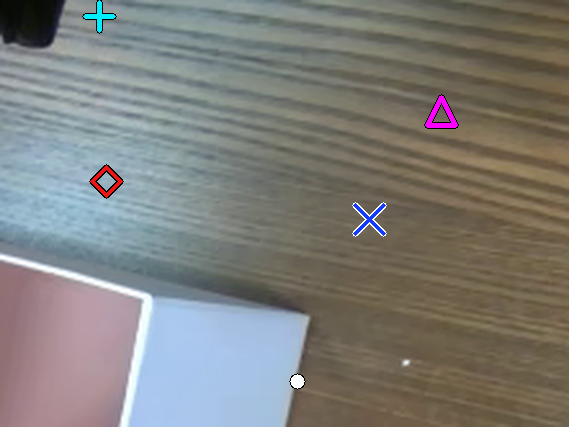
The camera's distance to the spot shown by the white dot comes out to 297 mm.
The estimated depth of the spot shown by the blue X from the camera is 294 mm.
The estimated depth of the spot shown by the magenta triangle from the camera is 289 mm.
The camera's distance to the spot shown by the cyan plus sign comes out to 358 mm.
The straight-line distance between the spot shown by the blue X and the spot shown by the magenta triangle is 45 mm.
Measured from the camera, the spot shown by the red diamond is 345 mm away.
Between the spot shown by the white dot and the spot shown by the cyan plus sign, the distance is 166 mm.
